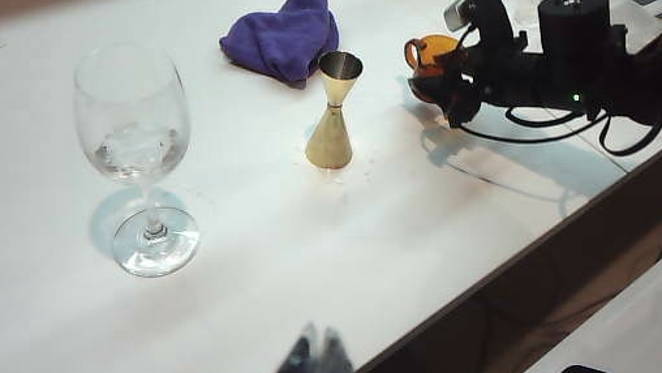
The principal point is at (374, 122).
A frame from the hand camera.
Determine the vector, in centimeters, from the camera's origin to the gold jigger, with components along x right, y up, z backward.
-5.0, -2.9, -62.9
